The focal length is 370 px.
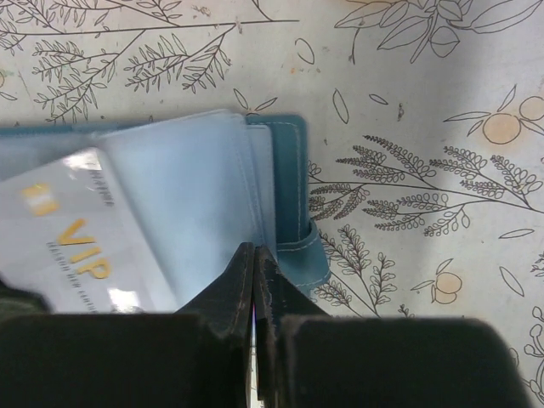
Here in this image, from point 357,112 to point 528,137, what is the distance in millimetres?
58

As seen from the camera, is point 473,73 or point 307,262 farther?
point 307,262

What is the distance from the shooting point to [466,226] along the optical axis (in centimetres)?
14.0

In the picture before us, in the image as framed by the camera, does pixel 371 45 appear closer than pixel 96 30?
Yes

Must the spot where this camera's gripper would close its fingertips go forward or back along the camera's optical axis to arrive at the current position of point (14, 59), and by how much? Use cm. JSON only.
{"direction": "forward", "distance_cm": 2.0}

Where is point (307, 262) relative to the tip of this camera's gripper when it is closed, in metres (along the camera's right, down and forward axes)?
(0.021, 0.004, 0.001)

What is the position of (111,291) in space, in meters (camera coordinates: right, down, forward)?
(-0.068, 0.037, 0.153)

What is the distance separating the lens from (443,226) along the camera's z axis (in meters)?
0.142

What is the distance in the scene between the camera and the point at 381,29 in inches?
5.18

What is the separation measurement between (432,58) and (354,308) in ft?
0.331

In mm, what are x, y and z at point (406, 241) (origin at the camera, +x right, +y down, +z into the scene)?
(53, 15, 146)

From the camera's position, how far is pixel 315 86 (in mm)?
141

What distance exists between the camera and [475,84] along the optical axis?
5.07 inches

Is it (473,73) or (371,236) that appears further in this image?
(371,236)

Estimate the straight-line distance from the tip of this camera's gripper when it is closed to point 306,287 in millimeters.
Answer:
27

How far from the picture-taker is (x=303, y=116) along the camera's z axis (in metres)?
0.144

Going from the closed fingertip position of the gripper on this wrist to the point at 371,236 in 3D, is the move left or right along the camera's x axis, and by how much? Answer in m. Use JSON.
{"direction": "right", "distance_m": 0.047}

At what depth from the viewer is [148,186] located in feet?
0.472

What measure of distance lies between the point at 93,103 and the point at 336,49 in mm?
109

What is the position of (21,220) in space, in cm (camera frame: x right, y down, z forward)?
(-9.2, 0.6, 13.0)

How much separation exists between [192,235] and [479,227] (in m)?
0.110

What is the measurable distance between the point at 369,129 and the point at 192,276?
0.307ft

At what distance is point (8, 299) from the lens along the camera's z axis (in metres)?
0.134

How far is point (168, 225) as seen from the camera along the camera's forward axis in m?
0.149

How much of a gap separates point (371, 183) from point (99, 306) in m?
0.125
